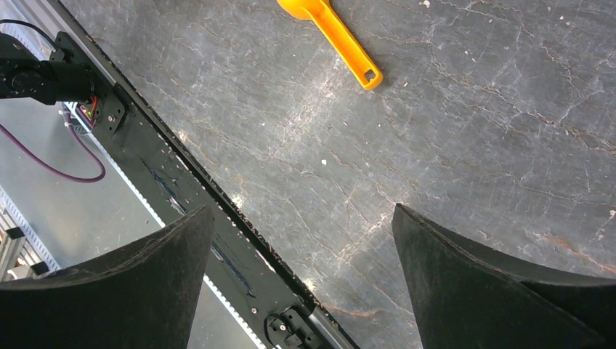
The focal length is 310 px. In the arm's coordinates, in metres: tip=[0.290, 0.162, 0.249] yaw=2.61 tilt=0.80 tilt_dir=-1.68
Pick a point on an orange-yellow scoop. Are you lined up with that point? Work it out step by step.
Orange-yellow scoop: at (365, 69)
Where the gripper would land if it went straight down: (385, 157)
Gap right in the image ≈ -0.023 m
Gap up in the image ≈ 0.098 m
Image right, in the arm's axes = (cos(yaw), sin(yaw)) = (cos(2.61), sin(2.61)) = (-0.862, 0.507)
Image up, in the arm's axes = (-sin(yaw), cos(yaw)) = (-0.507, -0.862)
Move = gap right * image right + gap up * image up = -0.023 * (-0.862, 0.507) + 0.098 * (-0.507, -0.862) = (-0.030, -0.096) m
Target = tip + move = (0.290, 0.162) + (-0.030, -0.096) = (0.260, 0.066) m
Length of the move = sqrt((-0.030)^2 + (-0.096)^2) = 0.101 m
Lined up (within 0.02 m)? 0.101 >= 0.02, so no
